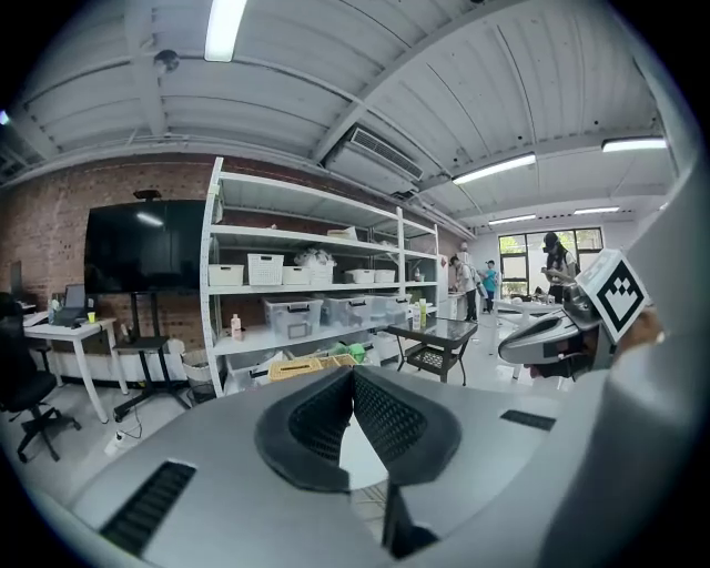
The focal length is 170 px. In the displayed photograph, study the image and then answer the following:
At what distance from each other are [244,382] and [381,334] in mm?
1571

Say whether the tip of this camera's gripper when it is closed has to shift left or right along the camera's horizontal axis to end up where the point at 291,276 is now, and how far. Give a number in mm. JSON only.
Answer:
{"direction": "left", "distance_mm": 484}

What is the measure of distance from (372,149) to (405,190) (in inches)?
42.01

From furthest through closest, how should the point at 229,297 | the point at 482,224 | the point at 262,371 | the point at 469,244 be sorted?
the point at 469,244 > the point at 482,224 > the point at 229,297 > the point at 262,371

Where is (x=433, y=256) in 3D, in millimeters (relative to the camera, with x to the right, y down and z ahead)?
(1287, -476, 2470)

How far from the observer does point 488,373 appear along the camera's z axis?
4.905 feet

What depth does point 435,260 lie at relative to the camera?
262.8cm

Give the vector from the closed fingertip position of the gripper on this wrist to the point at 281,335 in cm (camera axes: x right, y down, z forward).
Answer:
(-53.8, 31.4, 107.2)

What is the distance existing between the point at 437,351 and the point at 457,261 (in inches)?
137.82

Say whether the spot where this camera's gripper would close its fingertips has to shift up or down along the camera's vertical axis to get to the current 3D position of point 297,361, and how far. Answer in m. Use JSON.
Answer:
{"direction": "down", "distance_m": 0.224}

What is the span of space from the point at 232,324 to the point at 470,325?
1945 mm

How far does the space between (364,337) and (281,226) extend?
1654 millimetres

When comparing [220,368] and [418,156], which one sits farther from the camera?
[418,156]

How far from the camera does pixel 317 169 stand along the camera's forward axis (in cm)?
187.8

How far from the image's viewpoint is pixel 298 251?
6.066 ft

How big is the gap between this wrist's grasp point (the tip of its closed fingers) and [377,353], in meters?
1.579

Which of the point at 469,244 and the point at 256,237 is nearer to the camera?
the point at 256,237

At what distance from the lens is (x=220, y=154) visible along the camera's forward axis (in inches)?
51.82

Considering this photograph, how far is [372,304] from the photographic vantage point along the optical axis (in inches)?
64.23

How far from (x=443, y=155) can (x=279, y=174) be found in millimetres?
2325

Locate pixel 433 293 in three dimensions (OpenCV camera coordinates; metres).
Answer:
(1.387, 0.111, 2.683)

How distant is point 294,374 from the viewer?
483 millimetres

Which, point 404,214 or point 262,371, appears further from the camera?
point 404,214

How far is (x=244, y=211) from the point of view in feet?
5.023

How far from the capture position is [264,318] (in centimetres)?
169.9

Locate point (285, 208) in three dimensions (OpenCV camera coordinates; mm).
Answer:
(-712, -854, 1643)

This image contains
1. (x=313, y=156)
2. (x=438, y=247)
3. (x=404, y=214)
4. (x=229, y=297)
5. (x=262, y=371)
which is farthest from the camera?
(x=438, y=247)
